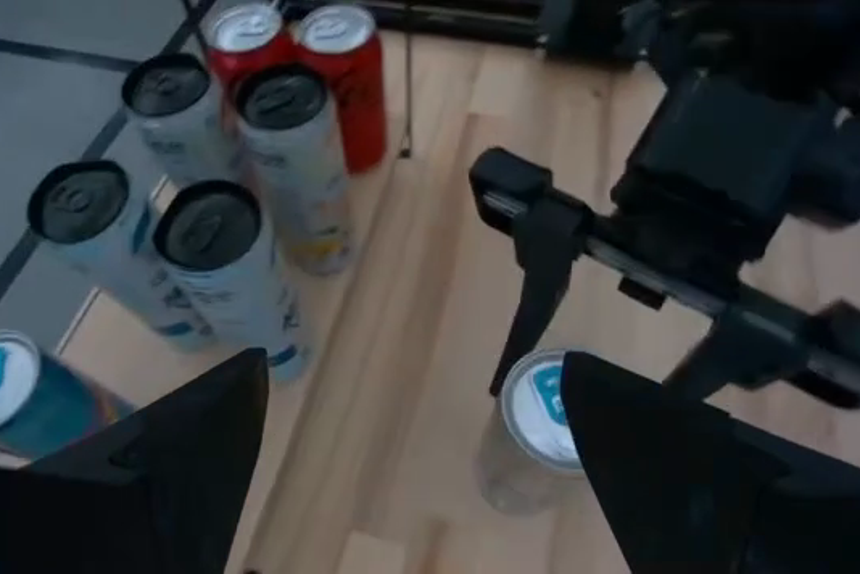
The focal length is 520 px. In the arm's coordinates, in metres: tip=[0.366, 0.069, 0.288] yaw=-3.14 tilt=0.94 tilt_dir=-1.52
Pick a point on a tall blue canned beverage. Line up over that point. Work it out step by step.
Tall blue canned beverage: at (215, 232)
Spot straight below the gripper: (428, 559)
Gap right in the picture: about -0.097 m
Gap up in the picture: about 0.116 m
Picture right, in the arm's axes = (cos(yaw), sin(yaw)) = (cos(-3.14), sin(-3.14)) = (-1.000, -0.002)
Picture up, in the arm's axes = (-sin(yaw), cos(yaw)) = (0.002, -1.000)
Move = gap right * picture right + gap up * picture up = -0.097 * (-1.000, -0.002) + 0.116 * (0.002, -1.000) = (0.097, -0.116) m
New position = tip + move = (0.366, 0.069) + (0.097, -0.116) = (0.463, -0.047) m
Length of the move = sqrt(0.097^2 + (-0.116)^2) = 0.151 m
Already lined up (within 0.02 m)? 0.151 >= 0.02, so no
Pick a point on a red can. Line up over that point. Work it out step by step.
Red can: at (340, 44)
Spot straight below the gripper: (428, 559)
Gap right in the picture: about -0.048 m
Gap up in the picture: about 0.302 m
Picture right, in the arm's axes = (cos(yaw), sin(yaw)) = (cos(-3.14), sin(-3.14)) = (-1.000, -0.002)
Picture up, in the arm's axes = (-sin(yaw), cos(yaw)) = (0.002, -1.000)
Move = gap right * picture right + gap up * picture up = -0.048 * (-1.000, -0.002) + 0.302 * (0.002, -1.000) = (0.049, -0.302) m
New position = tip + move = (0.366, 0.069) + (0.049, -0.302) = (0.415, -0.233) m
Length of the move = sqrt(0.049^2 + (-0.302)^2) = 0.306 m
Already lined up (within 0.02 m)? 0.306 >= 0.02, so no
